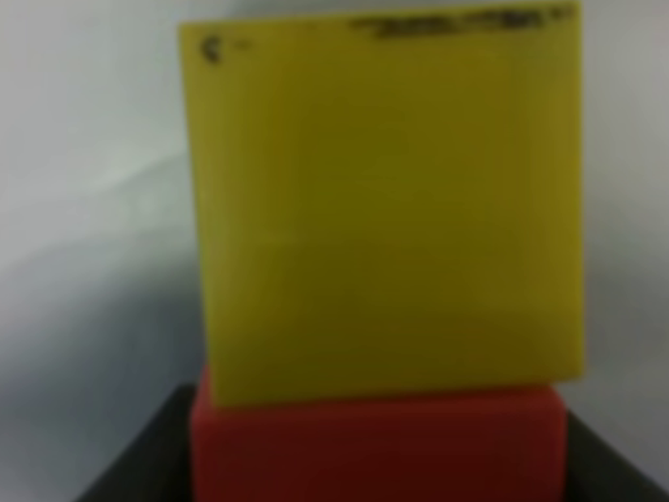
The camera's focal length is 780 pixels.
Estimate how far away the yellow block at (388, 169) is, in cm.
8.8
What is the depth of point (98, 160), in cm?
11.1
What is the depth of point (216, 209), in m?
0.086
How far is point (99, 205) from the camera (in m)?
0.112
